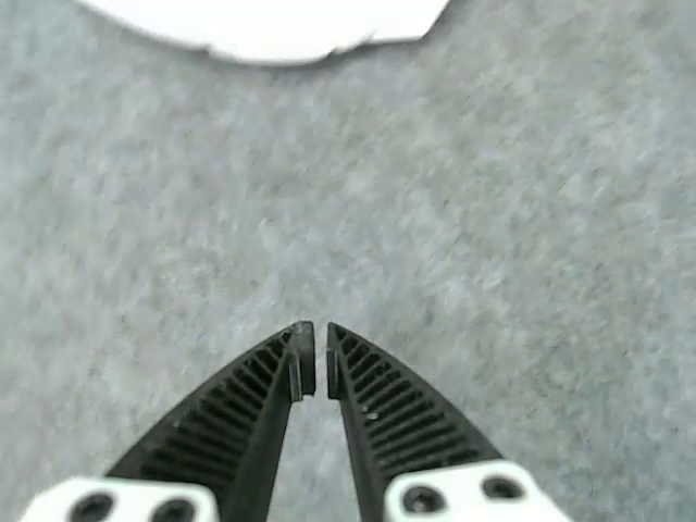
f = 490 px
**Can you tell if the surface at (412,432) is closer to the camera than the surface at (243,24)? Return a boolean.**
true

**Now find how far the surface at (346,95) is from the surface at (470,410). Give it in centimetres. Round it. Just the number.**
12

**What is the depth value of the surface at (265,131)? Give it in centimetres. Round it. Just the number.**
17

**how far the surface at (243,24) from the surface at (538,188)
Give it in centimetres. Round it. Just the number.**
12

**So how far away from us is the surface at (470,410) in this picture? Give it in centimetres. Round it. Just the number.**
18

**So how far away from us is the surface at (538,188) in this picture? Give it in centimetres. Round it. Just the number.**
17

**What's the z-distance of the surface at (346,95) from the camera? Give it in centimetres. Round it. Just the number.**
17

